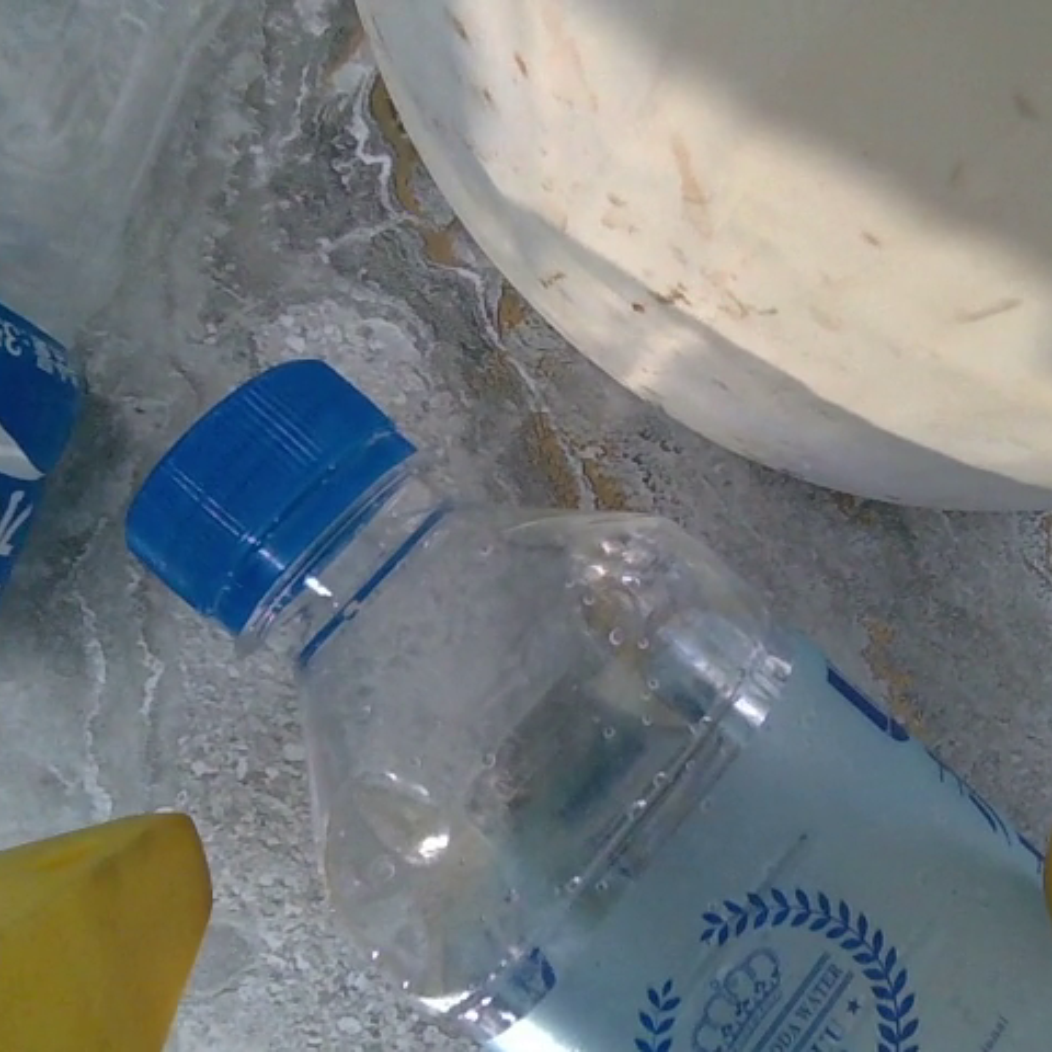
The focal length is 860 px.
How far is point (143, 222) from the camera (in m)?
0.131
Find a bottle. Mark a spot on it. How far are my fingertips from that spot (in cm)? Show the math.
Where the fingertips would meet: pixel (628, 851), depth ≈ 9.3 cm
Bottle: pixel (619, 822), depth ≈ 8.2 cm
Ahead = object depth − fingertip depth = 8.2 − 9.3 = -1.1 cm
Right of the fingertips ≈ -0.1 cm
Down from the fingertips ≈ -0.7 cm
Total distance = √(ahead² + right² + down²) = √((-1.1)² + (-0.1)² + (-0.7)²) = 1.3 cm
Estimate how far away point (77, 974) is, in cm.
7.4
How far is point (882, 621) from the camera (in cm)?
14.8
